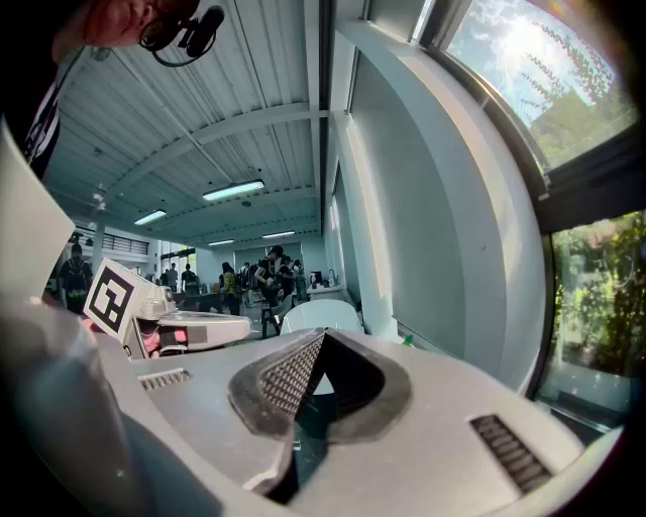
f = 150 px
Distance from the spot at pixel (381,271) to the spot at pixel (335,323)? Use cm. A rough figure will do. About 69 centimetres, straight-line.
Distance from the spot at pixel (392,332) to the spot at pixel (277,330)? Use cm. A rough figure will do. About 106 centimetres, straight-line.
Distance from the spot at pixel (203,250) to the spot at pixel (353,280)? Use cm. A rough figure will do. About 433 centimetres, straight-line.
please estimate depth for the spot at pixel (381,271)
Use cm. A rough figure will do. It's roughly 102 centimetres from the lens.
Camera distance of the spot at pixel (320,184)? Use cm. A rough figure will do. Maybe 285 centimetres.
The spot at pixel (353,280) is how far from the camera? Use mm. Somewhere near 2166 millimetres.
